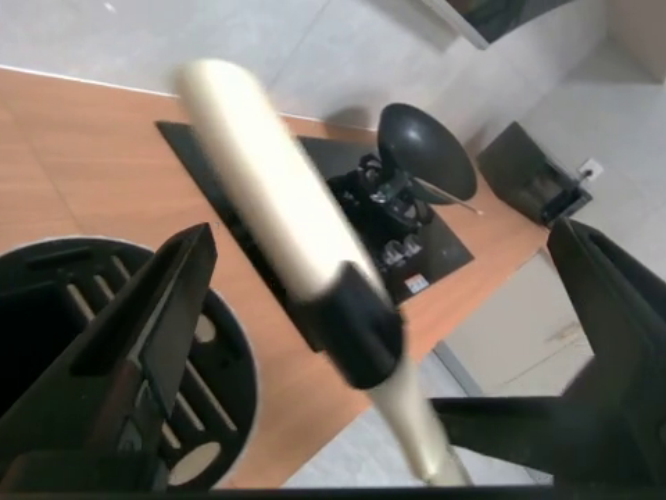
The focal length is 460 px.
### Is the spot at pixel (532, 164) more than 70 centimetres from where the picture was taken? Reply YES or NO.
YES

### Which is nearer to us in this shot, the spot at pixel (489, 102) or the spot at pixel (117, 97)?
The spot at pixel (117, 97)

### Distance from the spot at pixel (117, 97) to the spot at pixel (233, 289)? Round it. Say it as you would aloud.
Thirty-one centimetres

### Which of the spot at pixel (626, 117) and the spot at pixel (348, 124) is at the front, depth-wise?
The spot at pixel (348, 124)

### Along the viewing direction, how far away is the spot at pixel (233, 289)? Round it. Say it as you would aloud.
Fifty-one centimetres

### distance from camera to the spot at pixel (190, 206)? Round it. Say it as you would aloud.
Fifty-six centimetres

